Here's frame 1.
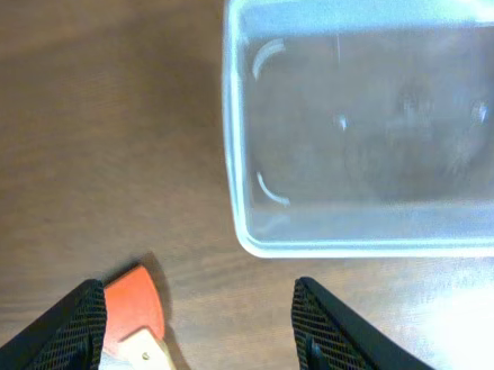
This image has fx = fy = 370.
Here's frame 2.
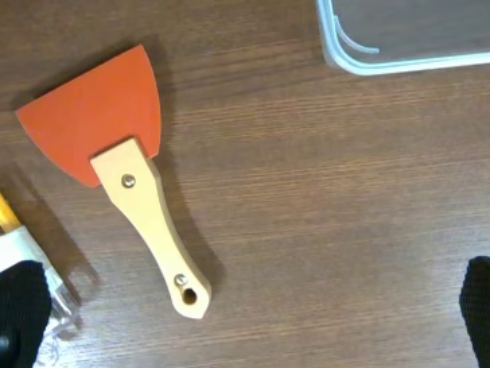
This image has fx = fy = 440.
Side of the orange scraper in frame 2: left.
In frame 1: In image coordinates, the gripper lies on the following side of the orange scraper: right.
